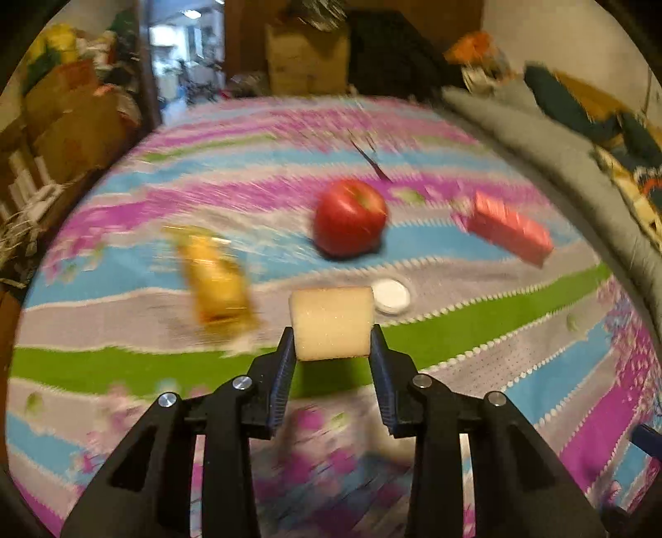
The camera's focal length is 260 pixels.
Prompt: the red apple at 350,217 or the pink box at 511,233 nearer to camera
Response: red apple

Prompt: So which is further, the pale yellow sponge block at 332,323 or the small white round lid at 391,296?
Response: small white round lid

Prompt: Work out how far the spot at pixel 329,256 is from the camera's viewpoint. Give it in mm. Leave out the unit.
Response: 242

